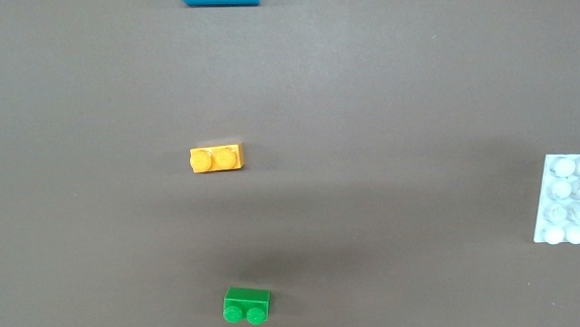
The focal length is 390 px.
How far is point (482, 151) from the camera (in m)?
0.536
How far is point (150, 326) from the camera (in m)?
0.611
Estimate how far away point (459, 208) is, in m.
0.556
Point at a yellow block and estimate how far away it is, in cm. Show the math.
Location: (222, 158)
Edge pixels: (190, 161), (242, 155)
Size in the image = sqrt((242 - 190)^2 + (161 - 155)^2) = 52 px
Physical size: about 6.8 cm
Distance from the camera = focal length * physical size / size in the image = 390 * 6.8 / 52 = 51.0 cm
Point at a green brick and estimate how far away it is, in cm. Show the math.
Location: (243, 303)
Edge pixels: (223, 304), (268, 308)
Size in the image = sqrt((268 - 223)^2 + (308 - 304)^2) = 45 px
Physical size: about 6.3 cm
Distance from the camera = focal length * physical size / size in the image = 390 * 6.3 / 45 = 54.6 cm
